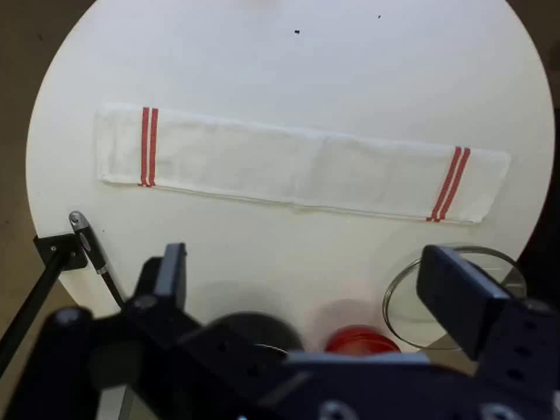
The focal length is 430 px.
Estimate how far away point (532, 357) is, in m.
0.093
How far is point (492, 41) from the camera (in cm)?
60.8
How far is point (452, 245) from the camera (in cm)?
76.7
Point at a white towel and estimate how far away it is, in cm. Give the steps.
Location: (169, 149)
Edge pixels: (96, 140), (498, 190)
Span in the image = √((498 - 96)² + (190 - 140)²) = 405 px
True span ≈ 67.1 cm
Distance from the camera = focal length · true span / span in the image = 430 · 67.1 / 405 = 71.2 cm
